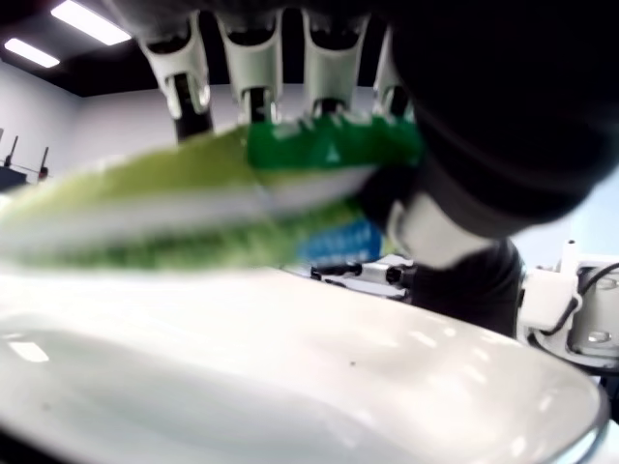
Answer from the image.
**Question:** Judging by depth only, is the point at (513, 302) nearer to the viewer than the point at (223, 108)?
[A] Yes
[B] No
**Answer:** A

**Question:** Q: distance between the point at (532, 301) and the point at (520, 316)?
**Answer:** 0.4 inches

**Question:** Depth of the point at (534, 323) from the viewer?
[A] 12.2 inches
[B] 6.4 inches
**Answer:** B

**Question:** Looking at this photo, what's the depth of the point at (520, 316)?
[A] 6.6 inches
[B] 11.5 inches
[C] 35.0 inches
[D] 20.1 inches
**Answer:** A

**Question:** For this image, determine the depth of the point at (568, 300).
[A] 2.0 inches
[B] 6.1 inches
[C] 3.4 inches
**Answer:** B

